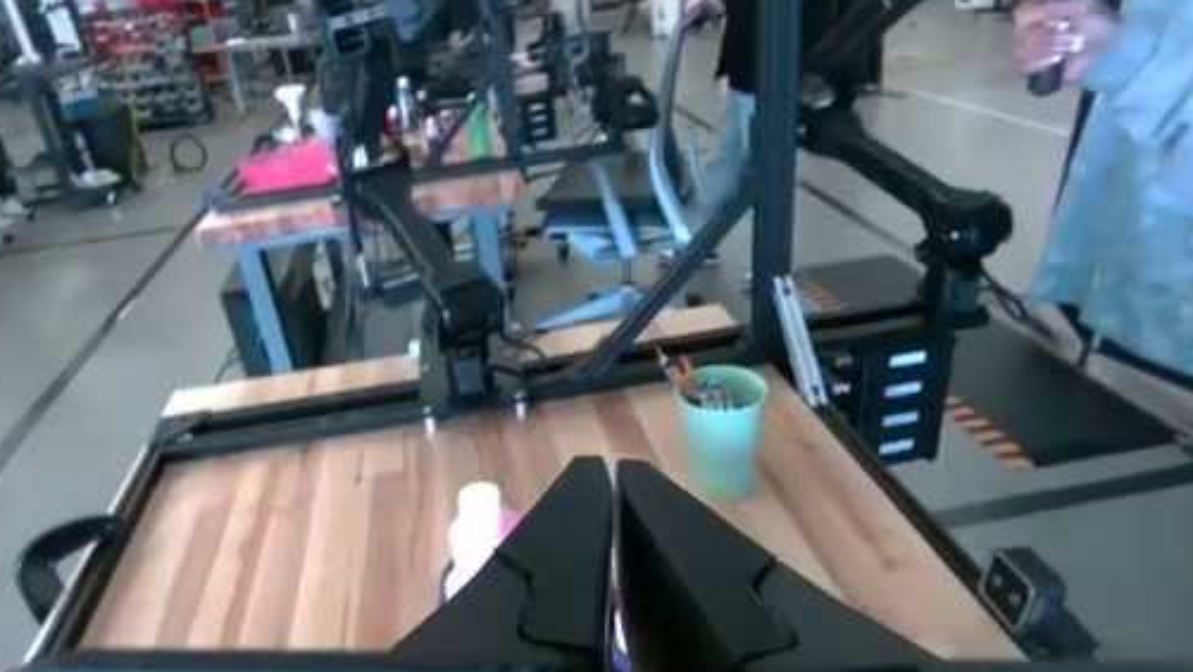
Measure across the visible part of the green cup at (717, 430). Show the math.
Real span ≈ 6.4 cm
Edge pixels: (684, 425), (757, 436)
Span in pixels = √((757 − 684)² + (436 − 425)²) = 74 px
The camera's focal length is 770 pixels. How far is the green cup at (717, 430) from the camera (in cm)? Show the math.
Distance from the camera = focal length × real span ÷ span in pixels = 770 × 6.4 ÷ 74 = 66.6 cm
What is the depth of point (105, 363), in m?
3.216
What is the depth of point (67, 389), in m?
3.055
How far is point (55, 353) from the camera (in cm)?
337.9
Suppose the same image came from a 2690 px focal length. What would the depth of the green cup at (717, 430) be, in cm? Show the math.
Distance from the camera = focal length × real span ÷ span in pixels = 2690 × 6.4 ÷ 74 = 232.6 cm
